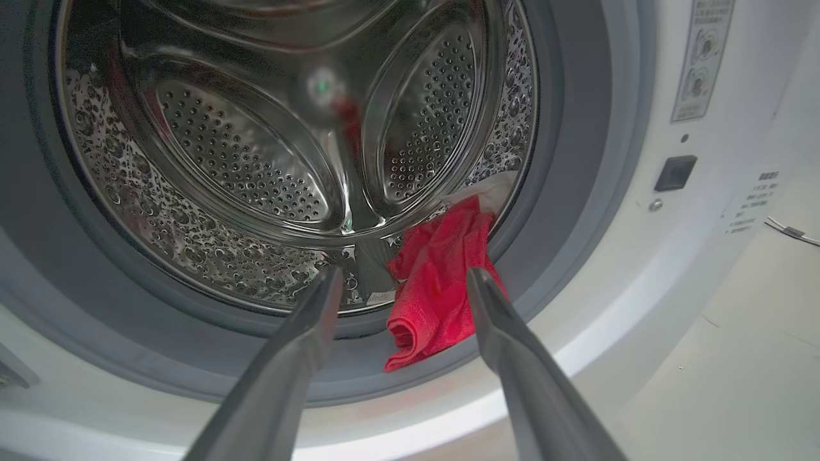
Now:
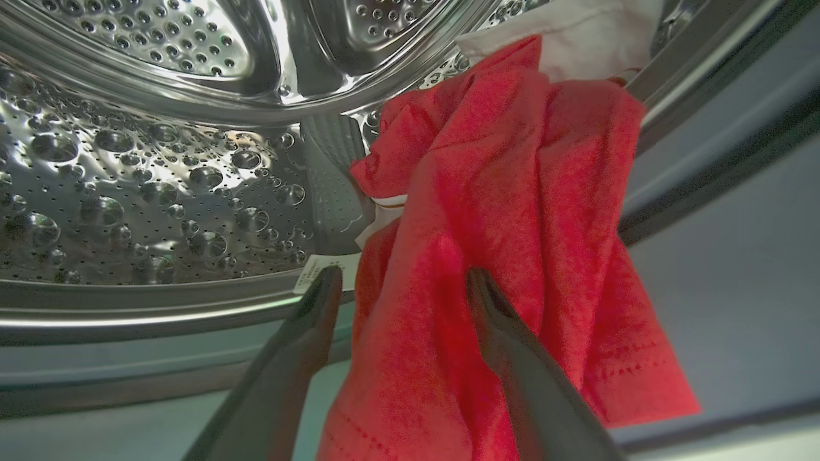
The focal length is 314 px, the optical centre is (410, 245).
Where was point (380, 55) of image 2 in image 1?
[402, 206]
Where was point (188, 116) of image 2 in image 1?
[294, 243]
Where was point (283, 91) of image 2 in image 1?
[343, 228]
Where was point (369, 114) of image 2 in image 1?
[396, 237]
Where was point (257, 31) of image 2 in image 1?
[332, 195]
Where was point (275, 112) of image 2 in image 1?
[338, 239]
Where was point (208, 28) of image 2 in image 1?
[308, 196]
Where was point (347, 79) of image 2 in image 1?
[382, 220]
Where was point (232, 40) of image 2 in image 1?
[320, 202]
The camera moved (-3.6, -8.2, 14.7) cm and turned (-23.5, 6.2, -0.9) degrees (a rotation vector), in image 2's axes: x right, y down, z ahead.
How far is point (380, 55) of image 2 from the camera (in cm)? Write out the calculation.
Match in image 1: (402, 206)
Lens distortion: small
Corrected for the turn = (402, 206) rotated by (23.5, -6.2, 0.9) degrees = (365, 58)
Parallax in x = 365 - 380 = -15 px
Pixels from centre = 365 - 410 = -45 px
Depth = (focal length * move right - pixels from centre * move ahead) / parallax = (314 * (-3.6) - (-45) * 14.7) / (-15) = (-1130.4 - (-661.5)) / (-15) = -468.9 / (-15) = 31.3 cm
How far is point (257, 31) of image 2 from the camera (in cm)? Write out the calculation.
Match in image 1: (332, 195)
Lens distortion: too large to triangulate
Depth ~ 26.8 cm
